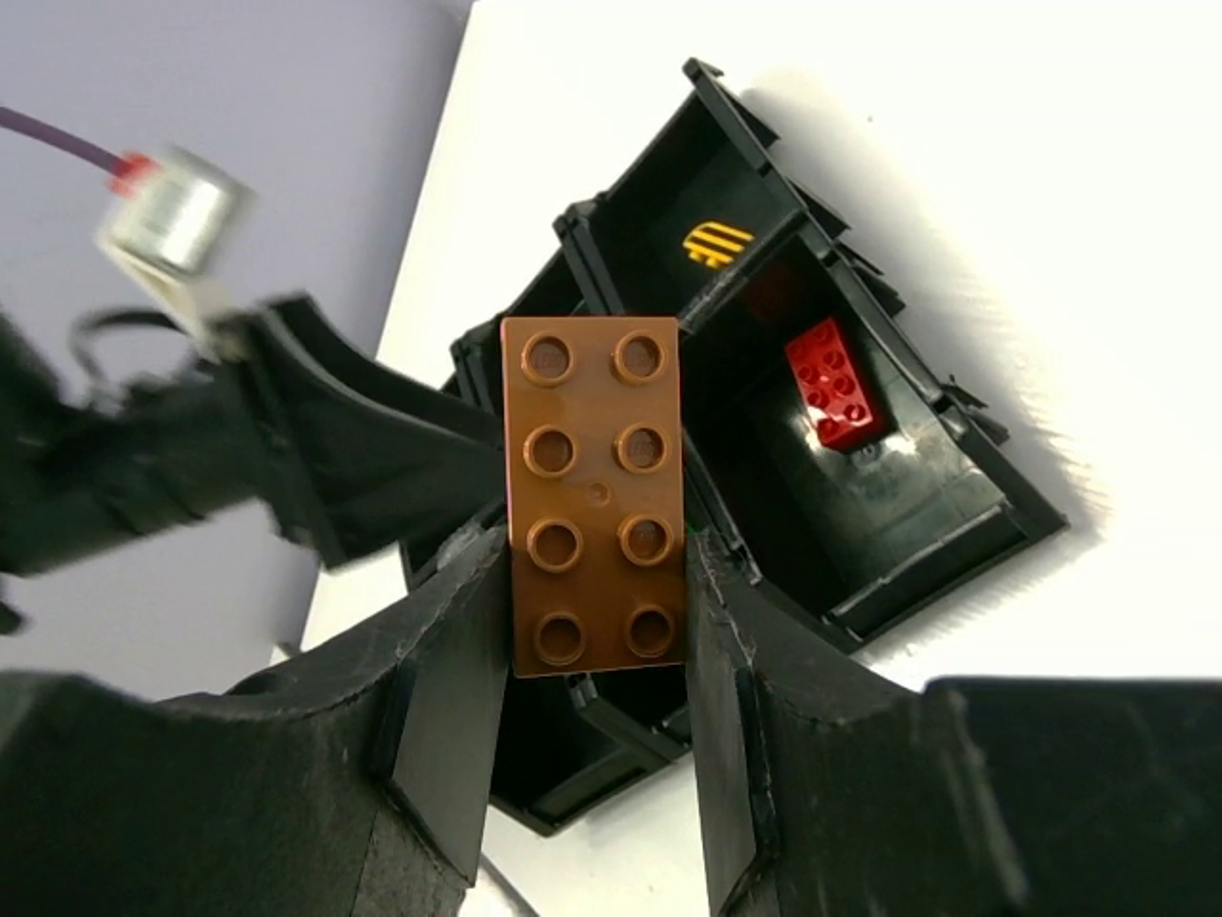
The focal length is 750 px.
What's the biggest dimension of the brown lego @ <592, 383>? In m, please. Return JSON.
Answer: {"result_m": 0.061}
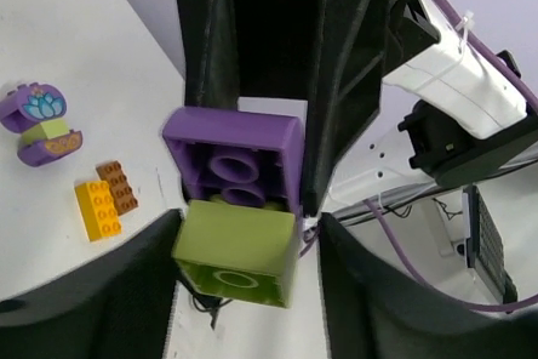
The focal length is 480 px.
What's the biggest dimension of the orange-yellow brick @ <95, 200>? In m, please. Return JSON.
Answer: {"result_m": 0.063}
